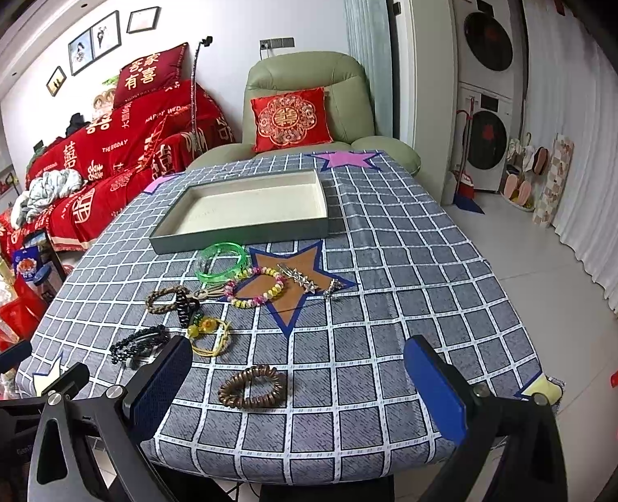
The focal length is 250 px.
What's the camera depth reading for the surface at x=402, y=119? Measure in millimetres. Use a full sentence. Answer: Measured from the camera, the surface at x=402, y=119 is 1267 mm away.
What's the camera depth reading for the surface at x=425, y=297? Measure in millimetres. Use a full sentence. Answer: Measured from the camera, the surface at x=425, y=297 is 267 mm away.
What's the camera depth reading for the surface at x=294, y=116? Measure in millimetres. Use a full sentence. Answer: Measured from the camera, the surface at x=294, y=116 is 1162 mm away.
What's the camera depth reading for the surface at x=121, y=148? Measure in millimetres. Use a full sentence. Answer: Measured from the camera, the surface at x=121, y=148 is 1424 mm away.
